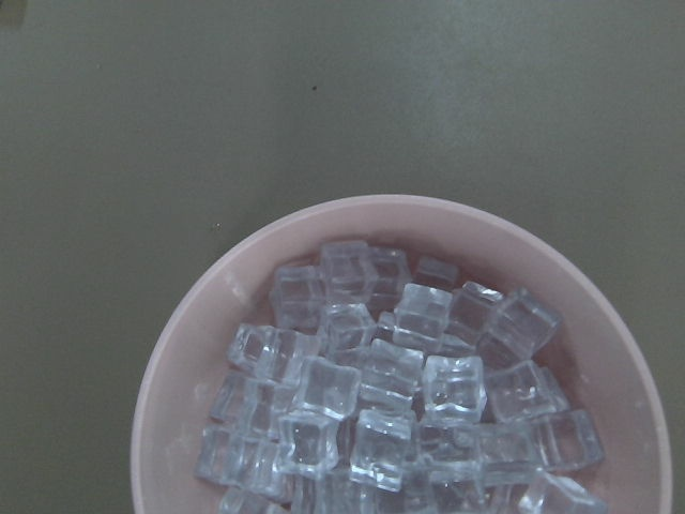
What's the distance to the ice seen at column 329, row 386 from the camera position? 0.222 metres
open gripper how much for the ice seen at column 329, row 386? 0.026 metres
